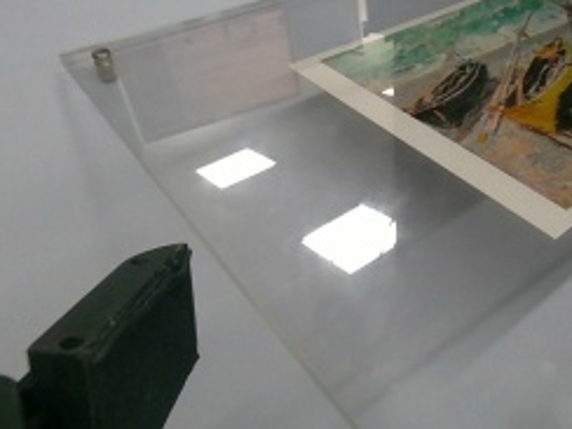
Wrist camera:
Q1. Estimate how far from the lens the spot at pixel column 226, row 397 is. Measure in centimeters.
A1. 16.0 centimeters.

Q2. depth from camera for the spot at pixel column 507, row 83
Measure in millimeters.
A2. 198 millimeters.

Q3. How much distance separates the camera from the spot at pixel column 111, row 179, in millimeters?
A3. 208 millimeters.

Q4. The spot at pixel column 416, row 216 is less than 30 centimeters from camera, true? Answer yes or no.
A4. Yes.

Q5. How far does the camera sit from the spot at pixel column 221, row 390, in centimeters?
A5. 16.2 centimeters.

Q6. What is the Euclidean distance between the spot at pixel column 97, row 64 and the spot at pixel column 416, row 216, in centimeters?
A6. 15.7 centimeters.

